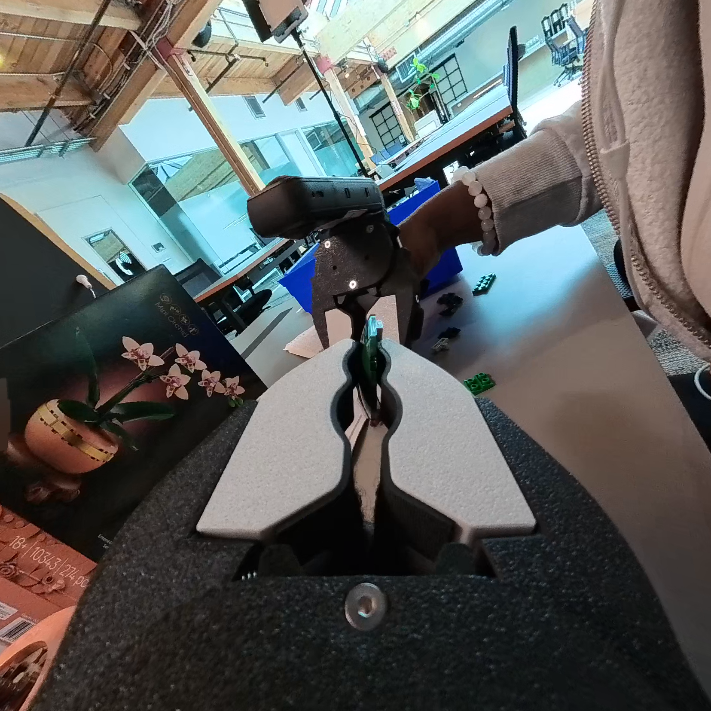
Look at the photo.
1. From where the camera sits, does the spot at pixel (334, 203) lie nearer than the spot at pixel (27, 431)?
yep
2. Is the spot at pixel (663, 544) more distant from the camera than 5 centimetres?
yep
3. Estimate the camera's range to the spot at pixel (420, 569). I need it in centimetres. Roughly is fine. Say it as you would aloud.
sixteen centimetres
4. What is the depth value of the spot at pixel (617, 144)? I need it in centimetres. Roughly is fine. Say it as you would aloud.
seventeen centimetres
5. For this image, determine the depth of the spot at pixel (598, 389). I need it in centimetres. Roughly is fine. Say it as you would aloud.
nineteen centimetres
